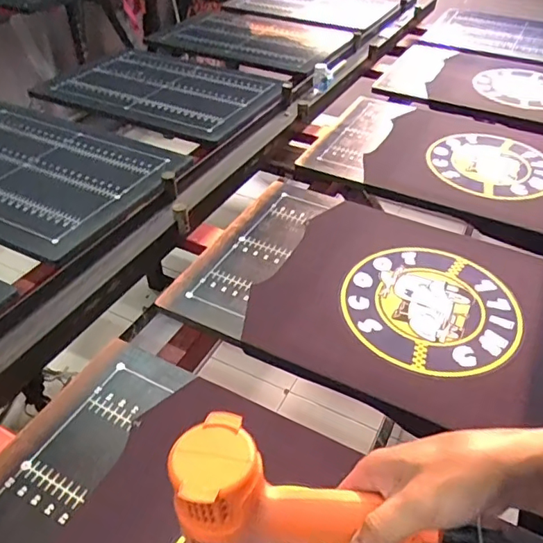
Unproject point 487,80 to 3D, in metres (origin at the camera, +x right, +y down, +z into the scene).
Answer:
(0.663, -0.587, 1.575)

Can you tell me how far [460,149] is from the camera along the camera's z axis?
1.204 m

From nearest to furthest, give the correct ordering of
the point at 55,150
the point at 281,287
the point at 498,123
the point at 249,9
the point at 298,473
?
the point at 298,473 → the point at 281,287 → the point at 55,150 → the point at 498,123 → the point at 249,9

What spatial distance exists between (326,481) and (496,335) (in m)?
0.340

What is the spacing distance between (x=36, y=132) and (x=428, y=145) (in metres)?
0.952

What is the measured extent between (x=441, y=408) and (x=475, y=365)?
94 mm

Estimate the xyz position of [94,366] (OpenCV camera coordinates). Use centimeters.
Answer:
(-24.0, 12.9, 69.6)

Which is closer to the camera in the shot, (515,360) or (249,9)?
(515,360)

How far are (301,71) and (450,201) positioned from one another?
0.812 m

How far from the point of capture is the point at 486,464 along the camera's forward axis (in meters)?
0.321

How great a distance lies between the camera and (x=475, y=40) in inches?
79.71

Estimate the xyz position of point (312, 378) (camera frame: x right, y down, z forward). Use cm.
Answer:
(5.6, 14.5, 69.9)

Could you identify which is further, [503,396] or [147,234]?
[147,234]

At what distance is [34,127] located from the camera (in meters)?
1.276

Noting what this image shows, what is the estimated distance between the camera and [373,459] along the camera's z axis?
0.356 metres

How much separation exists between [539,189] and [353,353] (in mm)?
649

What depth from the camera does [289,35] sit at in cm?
200.5

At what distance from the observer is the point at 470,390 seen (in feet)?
2.244

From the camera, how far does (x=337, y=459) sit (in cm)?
60.8

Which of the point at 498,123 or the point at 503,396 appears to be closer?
the point at 503,396

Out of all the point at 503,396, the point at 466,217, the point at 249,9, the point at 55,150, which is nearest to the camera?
the point at 503,396

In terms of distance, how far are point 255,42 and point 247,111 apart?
717 millimetres

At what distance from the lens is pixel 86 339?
1.898 m
